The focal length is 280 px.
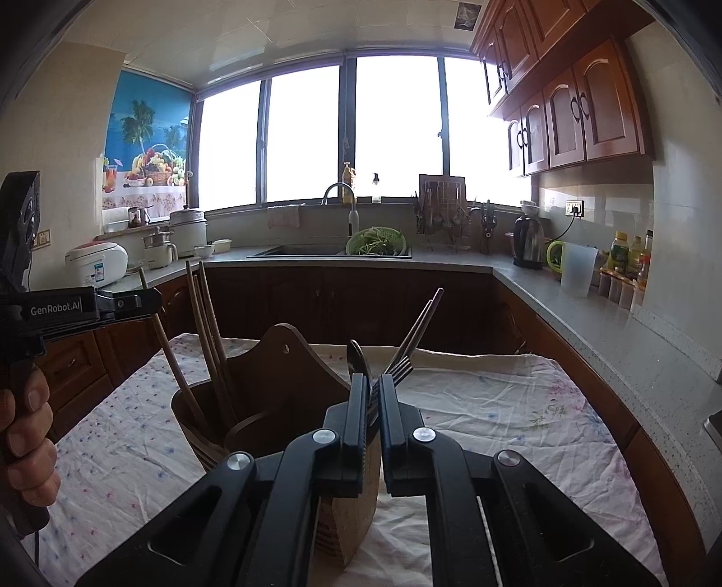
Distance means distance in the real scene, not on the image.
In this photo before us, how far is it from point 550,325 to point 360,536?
0.635 m

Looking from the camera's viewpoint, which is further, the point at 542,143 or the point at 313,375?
the point at 542,143

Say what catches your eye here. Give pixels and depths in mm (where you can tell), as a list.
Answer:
- spoon (358, 361): 136 mm
- bench (497, 398): 368 mm
- wooden holder (271, 407)
- fork (402, 361): 144 mm

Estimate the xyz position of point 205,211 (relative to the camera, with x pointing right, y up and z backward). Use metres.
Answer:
(-1.340, 0.816, -1.915)

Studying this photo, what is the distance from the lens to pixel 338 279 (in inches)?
46.99

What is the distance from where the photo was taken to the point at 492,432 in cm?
30.6

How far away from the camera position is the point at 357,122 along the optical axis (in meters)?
1.604

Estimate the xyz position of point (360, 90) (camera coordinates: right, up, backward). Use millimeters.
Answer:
(-47, 1545, -1517)

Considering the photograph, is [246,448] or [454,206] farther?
[454,206]

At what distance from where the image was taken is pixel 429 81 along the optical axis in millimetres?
1418

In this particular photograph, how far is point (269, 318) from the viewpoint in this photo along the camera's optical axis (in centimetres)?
130.8

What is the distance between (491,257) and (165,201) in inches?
88.96

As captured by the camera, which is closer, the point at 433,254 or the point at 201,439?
the point at 201,439

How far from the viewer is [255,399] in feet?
0.661

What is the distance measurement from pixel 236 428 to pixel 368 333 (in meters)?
1.113

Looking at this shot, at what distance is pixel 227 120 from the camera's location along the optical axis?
1.667 m

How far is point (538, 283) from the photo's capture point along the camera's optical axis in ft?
2.698

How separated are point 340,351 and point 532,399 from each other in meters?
0.325
